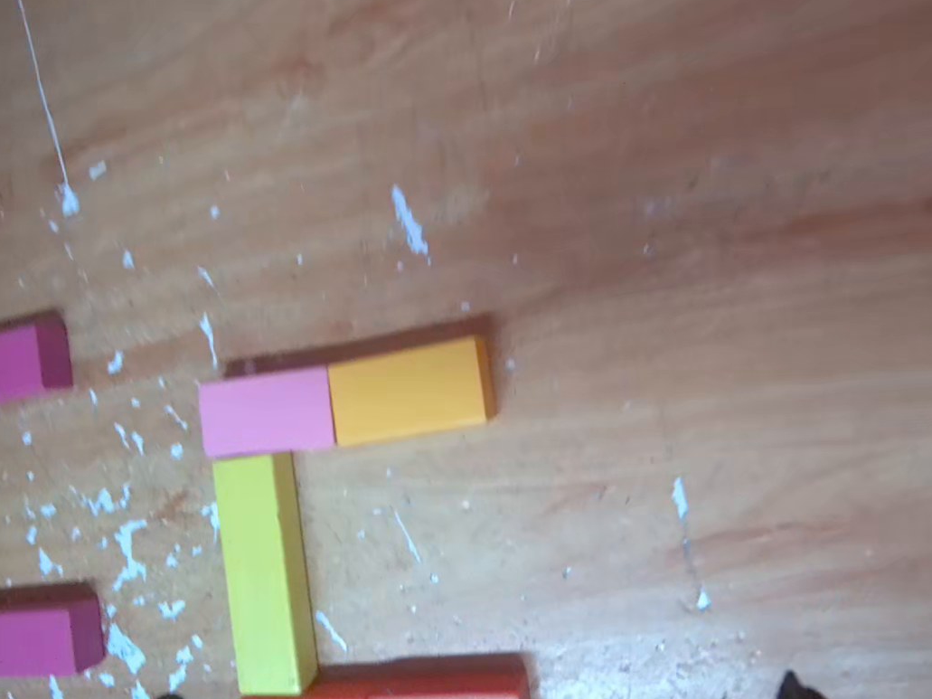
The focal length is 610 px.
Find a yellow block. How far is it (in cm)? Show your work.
Position in the image: (252, 484)
Endpoints: (227, 581), (305, 572)
Size in pixels = sqrt((305 - 227)^2 + (581 - 572)^2) = 79 px
Actual size ≈ 3.3 cm
Distance = focal length * actual size / size in pixels = 610 * 3.3 / 79 = 25.5 cm
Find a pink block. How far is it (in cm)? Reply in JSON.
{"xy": [270, 411], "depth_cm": 24.3}
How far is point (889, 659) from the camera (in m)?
0.197
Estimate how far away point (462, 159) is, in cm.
23.7
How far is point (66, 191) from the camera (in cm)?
29.3
